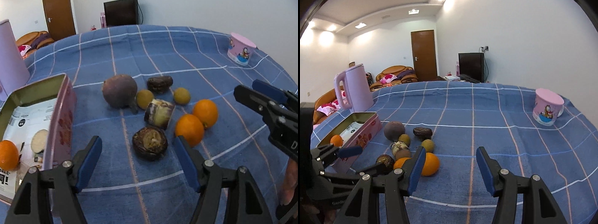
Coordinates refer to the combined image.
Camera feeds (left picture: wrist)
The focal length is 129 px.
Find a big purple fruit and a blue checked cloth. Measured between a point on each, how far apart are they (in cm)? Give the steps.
Big purple fruit: pixel (119, 90), depth ~ 16.2 cm
Blue checked cloth: pixel (184, 61), depth ~ 29.0 cm
Difference in the image plane ~ 16.1 cm
Depth difference = 29.0 - 16.2 = 12.8 cm
Total distance = sqrt(difference in the image plane**2 + depth difference**2) = sqrt(16.1**2 + 12.8**2) = 20.6 cm
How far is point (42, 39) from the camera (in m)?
2.21
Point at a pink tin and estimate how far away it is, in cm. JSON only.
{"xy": [62, 112], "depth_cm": 13.9}
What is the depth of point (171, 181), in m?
0.11
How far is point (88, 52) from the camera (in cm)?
31.5
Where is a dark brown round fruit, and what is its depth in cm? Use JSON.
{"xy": [149, 143], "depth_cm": 12.3}
